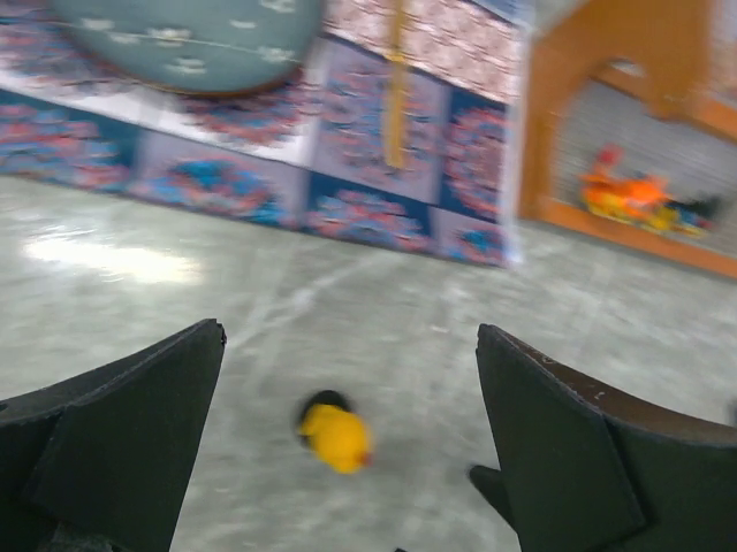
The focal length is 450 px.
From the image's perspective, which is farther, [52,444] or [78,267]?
[78,267]

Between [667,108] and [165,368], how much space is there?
1.114 ft

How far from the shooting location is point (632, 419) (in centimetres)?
7.1

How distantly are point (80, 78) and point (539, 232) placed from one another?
0.401m

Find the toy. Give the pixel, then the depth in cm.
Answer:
(340, 438), 29.5 cm

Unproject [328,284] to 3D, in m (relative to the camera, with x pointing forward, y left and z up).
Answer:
(0.358, 0.030, -0.005)

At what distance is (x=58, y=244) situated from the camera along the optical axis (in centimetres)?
29.3

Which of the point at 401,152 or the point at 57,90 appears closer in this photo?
the point at 57,90

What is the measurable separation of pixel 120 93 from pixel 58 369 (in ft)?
0.631

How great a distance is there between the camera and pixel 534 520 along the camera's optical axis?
9.7 cm

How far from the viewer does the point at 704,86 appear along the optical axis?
0.913 ft

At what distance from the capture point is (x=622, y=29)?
13.54 inches

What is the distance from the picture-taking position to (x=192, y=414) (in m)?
0.124

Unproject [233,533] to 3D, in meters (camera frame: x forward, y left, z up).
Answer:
(0.316, 0.095, -0.180)

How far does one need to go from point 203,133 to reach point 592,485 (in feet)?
1.096

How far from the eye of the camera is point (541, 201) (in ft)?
1.315

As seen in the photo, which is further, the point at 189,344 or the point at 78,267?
the point at 78,267

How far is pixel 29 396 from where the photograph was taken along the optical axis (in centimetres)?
8.4
